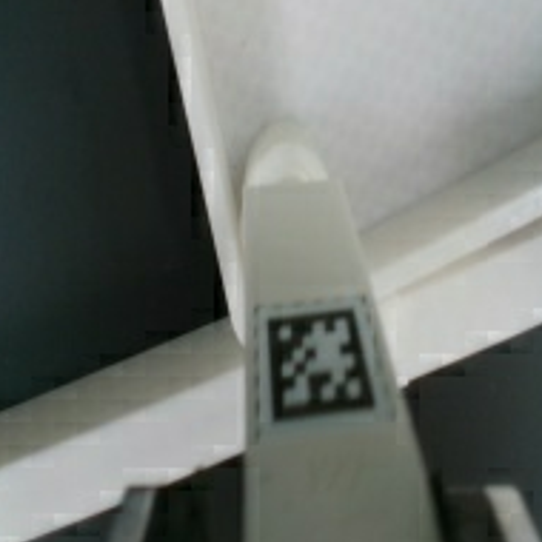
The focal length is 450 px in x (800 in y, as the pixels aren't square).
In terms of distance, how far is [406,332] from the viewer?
0.167 meters

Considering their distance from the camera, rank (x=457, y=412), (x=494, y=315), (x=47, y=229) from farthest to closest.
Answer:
(x=457, y=412)
(x=47, y=229)
(x=494, y=315)

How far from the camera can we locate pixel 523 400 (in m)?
0.208

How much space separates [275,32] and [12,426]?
5.53 inches

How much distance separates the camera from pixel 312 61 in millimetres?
171

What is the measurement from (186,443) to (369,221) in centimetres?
8.8

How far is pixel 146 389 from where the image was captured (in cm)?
17.8

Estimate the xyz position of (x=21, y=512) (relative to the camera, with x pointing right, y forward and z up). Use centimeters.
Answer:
(-9.5, 17.6, -5.2)

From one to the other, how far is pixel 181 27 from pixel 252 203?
0.049m

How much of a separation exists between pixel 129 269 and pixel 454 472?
16.0cm

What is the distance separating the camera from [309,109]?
6.88 inches

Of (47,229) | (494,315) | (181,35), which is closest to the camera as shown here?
(181,35)

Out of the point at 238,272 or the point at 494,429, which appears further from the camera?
the point at 494,429

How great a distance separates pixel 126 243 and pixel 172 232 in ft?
0.062

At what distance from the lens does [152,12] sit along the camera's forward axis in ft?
0.557

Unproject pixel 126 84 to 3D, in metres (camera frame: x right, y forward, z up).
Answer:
(-0.055, 0.175, 0.040)

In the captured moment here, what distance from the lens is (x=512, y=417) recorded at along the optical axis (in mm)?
210

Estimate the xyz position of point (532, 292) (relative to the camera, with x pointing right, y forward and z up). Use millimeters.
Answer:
(97, 164, -4)

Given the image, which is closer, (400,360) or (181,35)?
(181,35)

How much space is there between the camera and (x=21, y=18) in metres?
0.170

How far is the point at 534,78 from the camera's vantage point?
0.571 ft

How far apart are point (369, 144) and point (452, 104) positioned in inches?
1.31

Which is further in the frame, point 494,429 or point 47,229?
point 494,429
